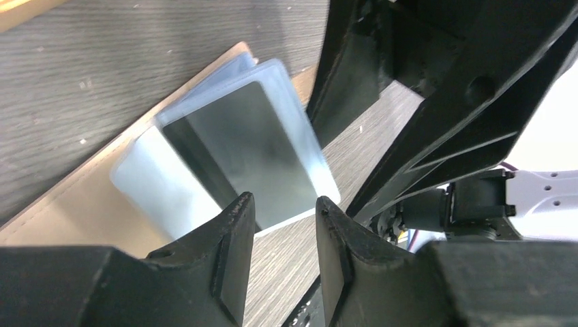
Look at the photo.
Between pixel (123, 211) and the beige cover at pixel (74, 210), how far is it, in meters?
approximately 0.019 m
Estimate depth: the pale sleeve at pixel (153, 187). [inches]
approximately 5.4 in
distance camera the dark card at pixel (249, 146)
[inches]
approximately 6.0 in
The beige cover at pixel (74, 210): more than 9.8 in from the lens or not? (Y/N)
N
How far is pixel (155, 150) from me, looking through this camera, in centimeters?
approximately 13.8 cm
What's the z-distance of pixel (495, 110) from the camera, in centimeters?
approximately 12.0 cm
